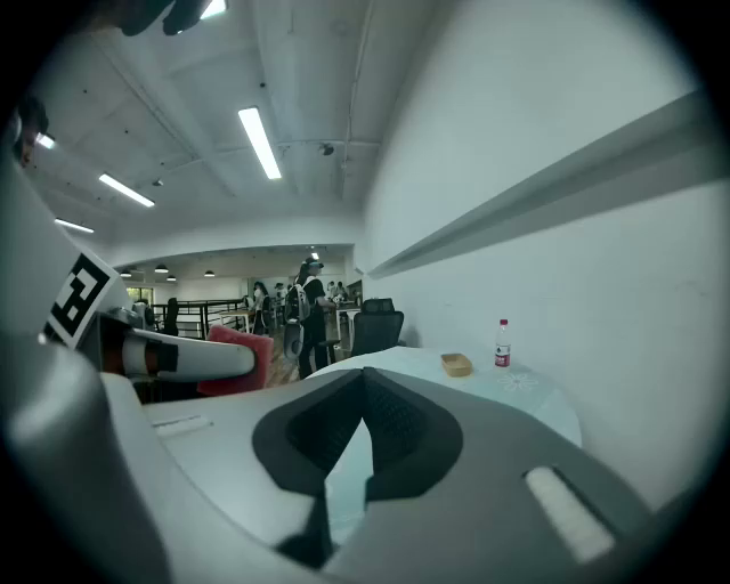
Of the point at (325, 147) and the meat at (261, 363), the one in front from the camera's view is the meat at (261, 363).
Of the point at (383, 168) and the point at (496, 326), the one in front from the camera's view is the point at (496, 326).
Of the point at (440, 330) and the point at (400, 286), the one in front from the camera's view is the point at (440, 330).
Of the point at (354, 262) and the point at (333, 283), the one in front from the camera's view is the point at (354, 262).
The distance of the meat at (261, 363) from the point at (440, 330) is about 1.36 m.
